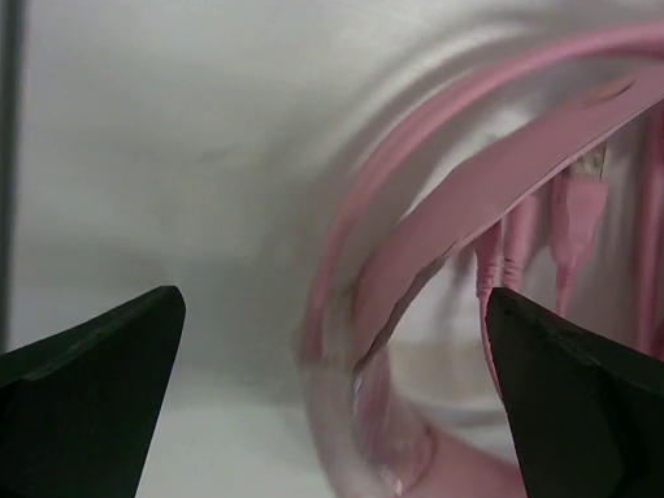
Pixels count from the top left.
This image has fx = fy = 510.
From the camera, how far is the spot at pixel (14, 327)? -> It's roughly 0.163 metres from the lens.
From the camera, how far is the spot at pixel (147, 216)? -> It's roughly 0.156 metres from the lens.
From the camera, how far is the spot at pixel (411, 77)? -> It's roughly 0.151 metres from the lens.
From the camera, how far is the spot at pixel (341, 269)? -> It's roughly 0.171 metres from the lens.
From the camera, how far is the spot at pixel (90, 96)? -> It's roughly 0.140 metres from the lens.
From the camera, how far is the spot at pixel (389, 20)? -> It's roughly 0.143 metres from the lens.
